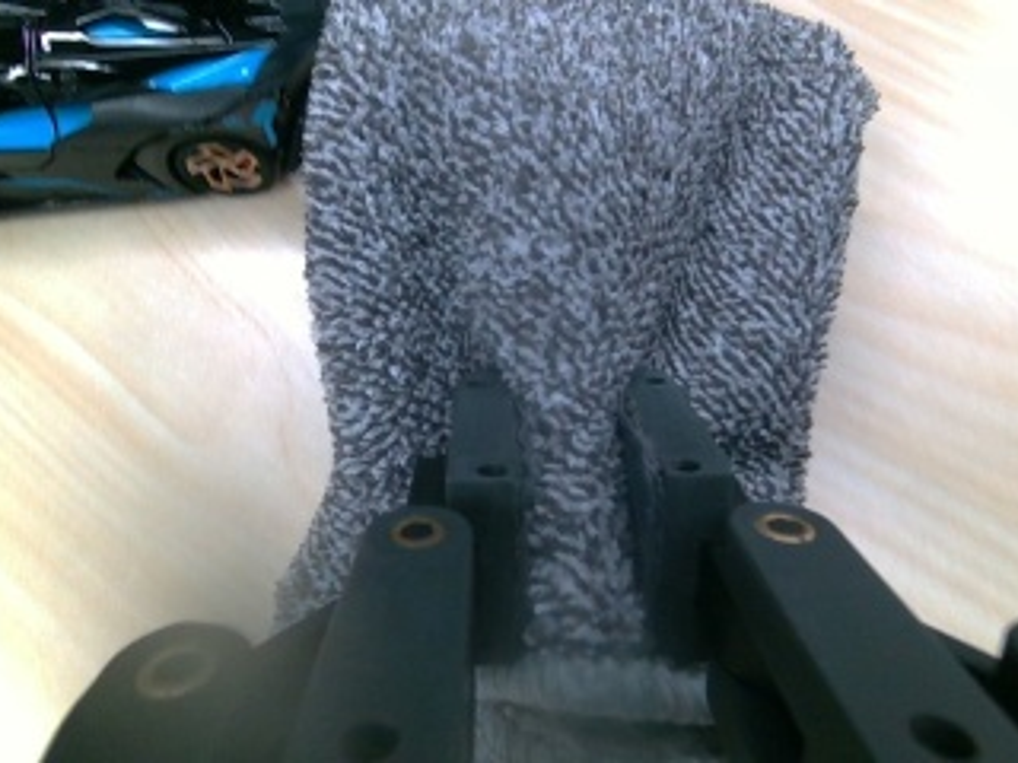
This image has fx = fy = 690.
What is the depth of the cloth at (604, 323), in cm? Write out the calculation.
Physical size ≈ 6.8 cm
Opposite edges: (314, 306), (825, 337)
Size in pixels = √((825 − 314)² + (337 − 306)²) = 512 px
Depth = focal length × physical size ÷ size in pixels = 690 × 6.8 ÷ 512 = 9.2 cm
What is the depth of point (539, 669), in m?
0.078
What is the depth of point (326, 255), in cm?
9.0
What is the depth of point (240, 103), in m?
0.147
